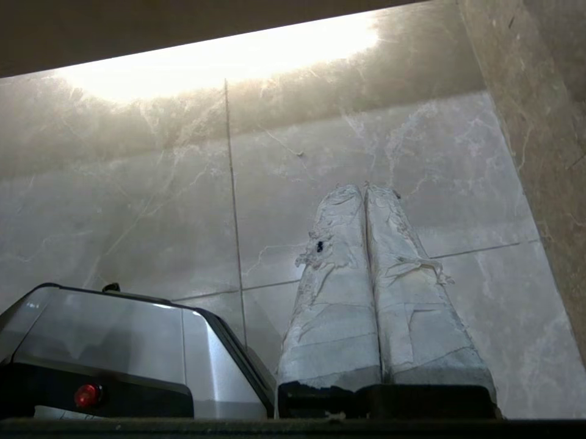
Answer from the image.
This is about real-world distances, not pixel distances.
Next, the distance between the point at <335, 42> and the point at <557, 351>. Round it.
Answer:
77 centimetres.
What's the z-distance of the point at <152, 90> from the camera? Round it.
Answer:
94 centimetres.
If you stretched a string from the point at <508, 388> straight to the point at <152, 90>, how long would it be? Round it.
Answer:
95 centimetres.
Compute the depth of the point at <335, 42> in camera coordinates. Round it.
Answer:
90 centimetres.
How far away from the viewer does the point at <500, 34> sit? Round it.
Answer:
71 centimetres.
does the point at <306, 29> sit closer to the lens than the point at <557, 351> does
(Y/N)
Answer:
N.
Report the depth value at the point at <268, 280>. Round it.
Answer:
75 centimetres.
